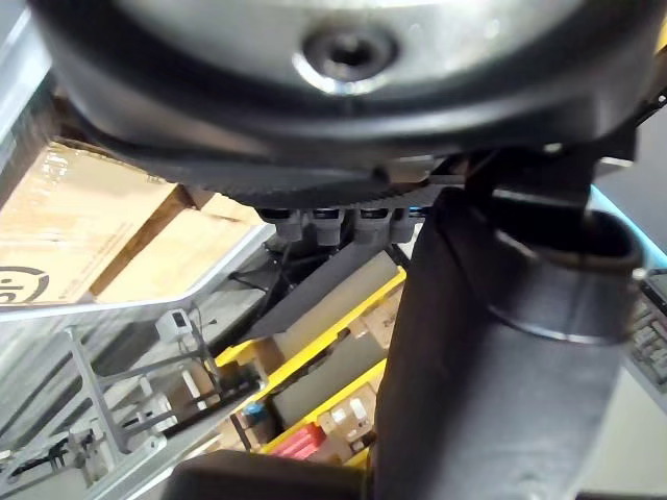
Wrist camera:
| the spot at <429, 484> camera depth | 61 mm |
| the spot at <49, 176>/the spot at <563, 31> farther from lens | the spot at <49, 176> |
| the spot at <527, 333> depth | 48 mm |
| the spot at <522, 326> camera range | 48 mm |
